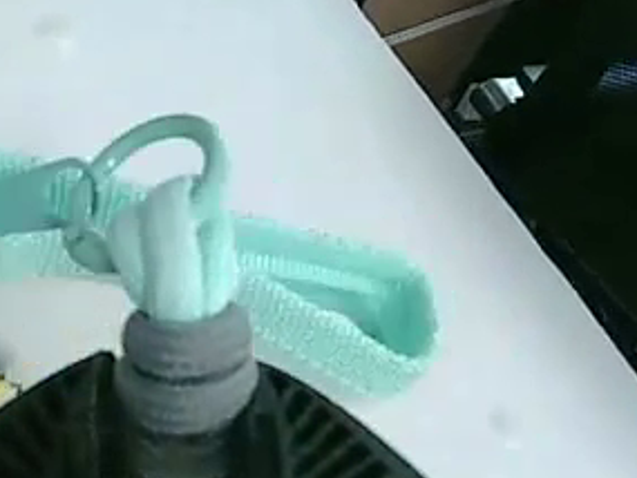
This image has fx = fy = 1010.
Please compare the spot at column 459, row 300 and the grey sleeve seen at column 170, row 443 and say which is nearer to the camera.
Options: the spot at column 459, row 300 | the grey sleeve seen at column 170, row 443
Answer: the grey sleeve seen at column 170, row 443
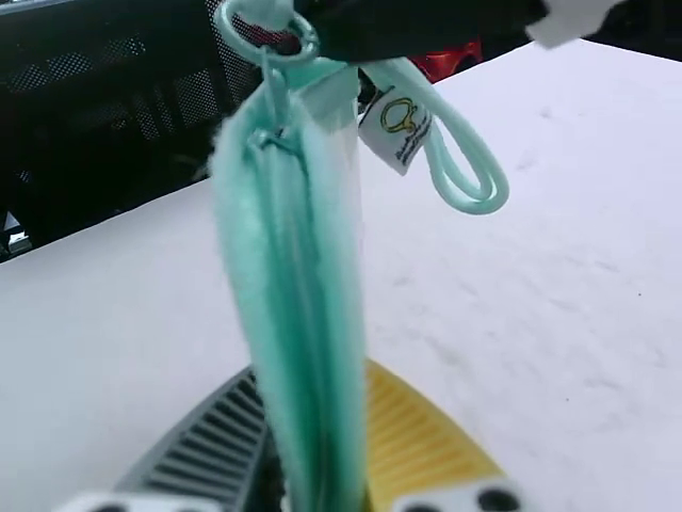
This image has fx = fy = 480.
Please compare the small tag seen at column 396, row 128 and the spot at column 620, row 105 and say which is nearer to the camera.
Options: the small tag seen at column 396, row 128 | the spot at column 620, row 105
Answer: the small tag seen at column 396, row 128
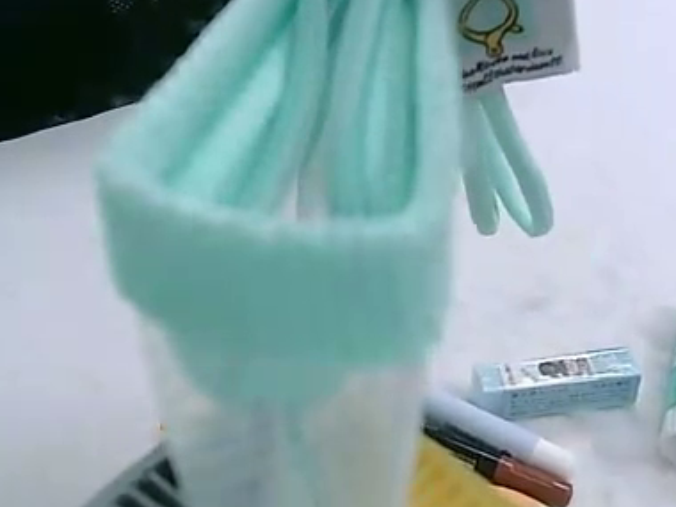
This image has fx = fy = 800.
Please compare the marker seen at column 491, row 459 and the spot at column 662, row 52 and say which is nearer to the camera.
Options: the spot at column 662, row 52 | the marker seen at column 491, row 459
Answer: the marker seen at column 491, row 459
